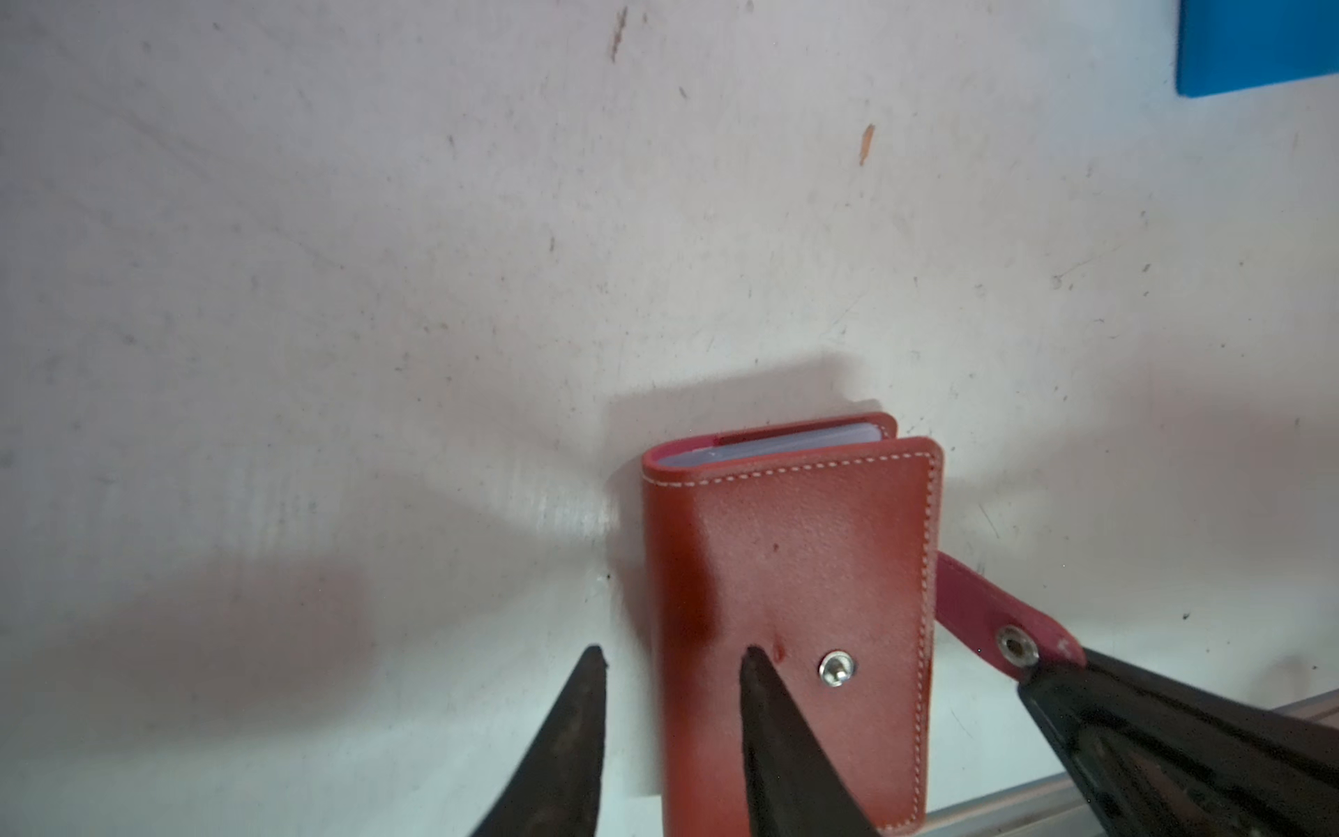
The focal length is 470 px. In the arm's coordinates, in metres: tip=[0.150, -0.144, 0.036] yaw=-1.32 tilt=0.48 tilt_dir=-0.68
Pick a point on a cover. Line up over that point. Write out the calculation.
Cover: pixel (797, 543)
Spot straight below the gripper: (646, 640)
Gap right in the picture ≈ 0.032 m
Gap up in the picture ≈ 0.021 m
Picture right, in the arm's axes = (cos(yaw), sin(yaw)) = (cos(-1.32), sin(-1.32)) = (0.248, -0.969)
Picture up, in the arm's axes = (-sin(yaw), cos(yaw)) = (0.969, 0.248)
Move = gap right × picture right + gap up × picture up = 0.032 × (0.248, -0.969) + 0.021 × (0.969, 0.248) = (0.028, -0.026) m
Goal = tip + move = (0.150, -0.144) + (0.028, -0.026) = (0.178, -0.170) m
Distance to move = √(0.028² + (-0.026)²) = 0.038 m
Already lined up (within 0.02 m)? 0.038 ≥ 0.02, so no
